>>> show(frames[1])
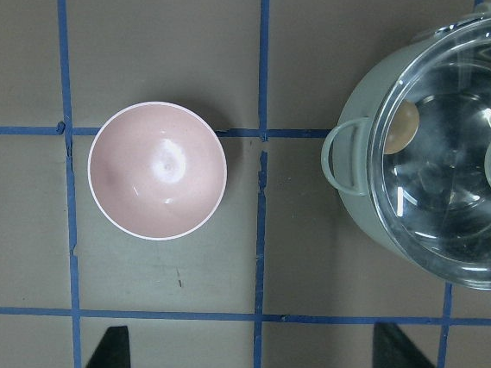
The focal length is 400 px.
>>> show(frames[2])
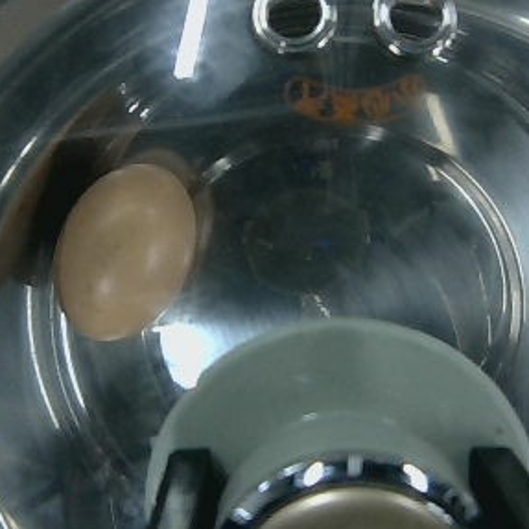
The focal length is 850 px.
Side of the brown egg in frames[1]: right.
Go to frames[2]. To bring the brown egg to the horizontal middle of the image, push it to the right.
